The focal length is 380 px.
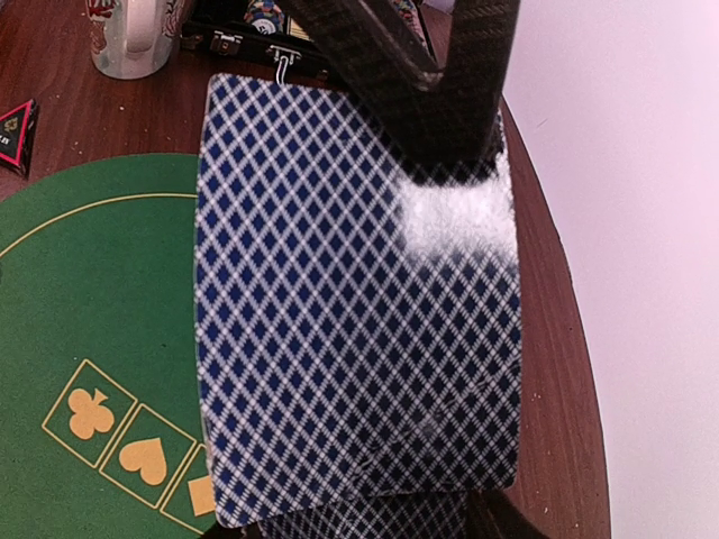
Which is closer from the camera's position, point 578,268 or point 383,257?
point 383,257

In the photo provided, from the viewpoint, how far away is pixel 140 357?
208 mm

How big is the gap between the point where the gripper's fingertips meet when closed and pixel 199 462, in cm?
17.0

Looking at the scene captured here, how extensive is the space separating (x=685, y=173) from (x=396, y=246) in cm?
49.2

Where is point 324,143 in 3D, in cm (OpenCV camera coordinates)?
(-0.7, -2.2, 6.6)

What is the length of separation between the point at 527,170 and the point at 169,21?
490 mm

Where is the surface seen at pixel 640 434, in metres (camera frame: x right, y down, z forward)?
(0.373, 0.227, 0.386)

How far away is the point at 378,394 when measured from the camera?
6.7cm

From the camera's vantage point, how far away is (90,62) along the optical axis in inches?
9.46

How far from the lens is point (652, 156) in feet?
1.26

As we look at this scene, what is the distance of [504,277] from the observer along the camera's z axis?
0.07 meters

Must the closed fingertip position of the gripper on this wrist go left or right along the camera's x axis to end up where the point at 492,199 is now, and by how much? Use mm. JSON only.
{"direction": "right", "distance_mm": 24}

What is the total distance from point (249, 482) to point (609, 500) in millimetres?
596

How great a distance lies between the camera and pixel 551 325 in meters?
0.43

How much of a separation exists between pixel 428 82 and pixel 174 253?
0.748 ft

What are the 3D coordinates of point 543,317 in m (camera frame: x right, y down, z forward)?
(0.215, 0.062, 0.423)

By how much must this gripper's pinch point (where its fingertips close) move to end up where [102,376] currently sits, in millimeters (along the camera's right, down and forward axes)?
(-164, 14, 99)

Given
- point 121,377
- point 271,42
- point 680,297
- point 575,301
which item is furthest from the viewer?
point 575,301

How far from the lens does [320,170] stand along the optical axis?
66mm

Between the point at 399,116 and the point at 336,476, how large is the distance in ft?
0.22

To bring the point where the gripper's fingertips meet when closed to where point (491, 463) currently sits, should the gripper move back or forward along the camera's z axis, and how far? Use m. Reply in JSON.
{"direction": "back", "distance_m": 0.024}

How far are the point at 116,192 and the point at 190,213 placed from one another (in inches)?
2.32

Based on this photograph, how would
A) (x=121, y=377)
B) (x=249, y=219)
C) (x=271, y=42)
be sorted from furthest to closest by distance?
(x=271, y=42)
(x=121, y=377)
(x=249, y=219)

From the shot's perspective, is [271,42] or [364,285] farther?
[271,42]

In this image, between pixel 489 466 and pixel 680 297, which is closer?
pixel 489 466

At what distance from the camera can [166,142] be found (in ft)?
0.85

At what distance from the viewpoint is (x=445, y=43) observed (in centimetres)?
53.2
